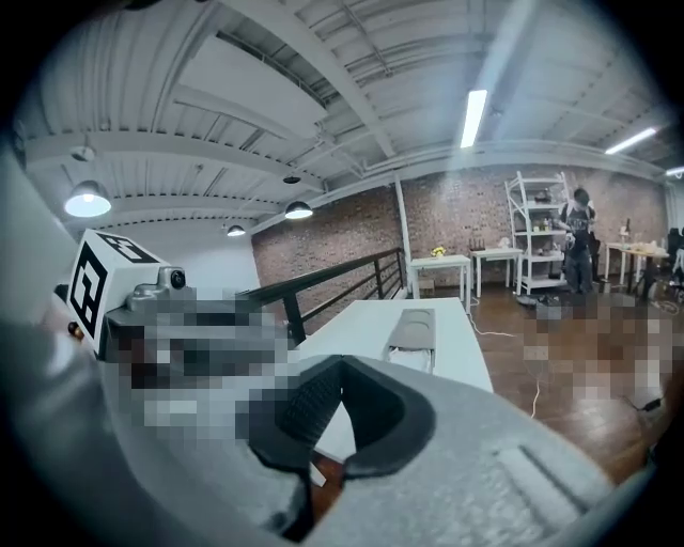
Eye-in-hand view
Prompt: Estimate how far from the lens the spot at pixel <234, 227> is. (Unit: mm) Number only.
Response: 3394

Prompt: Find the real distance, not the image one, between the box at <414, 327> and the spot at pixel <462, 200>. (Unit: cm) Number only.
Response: 305.7

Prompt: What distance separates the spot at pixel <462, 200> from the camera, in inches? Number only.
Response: 92.3

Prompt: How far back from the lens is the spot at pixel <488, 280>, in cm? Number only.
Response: 235.6

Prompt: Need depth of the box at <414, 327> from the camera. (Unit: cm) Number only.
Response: 43.4

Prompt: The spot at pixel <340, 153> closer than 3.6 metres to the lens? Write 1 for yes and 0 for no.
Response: 1

